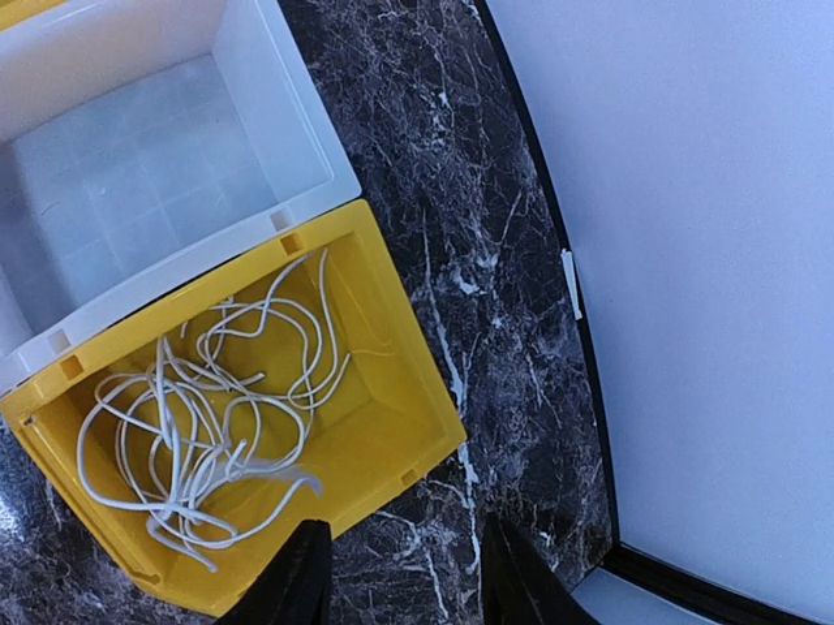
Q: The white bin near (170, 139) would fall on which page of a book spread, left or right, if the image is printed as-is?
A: left
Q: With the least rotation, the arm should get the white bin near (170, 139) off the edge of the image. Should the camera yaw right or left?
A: right
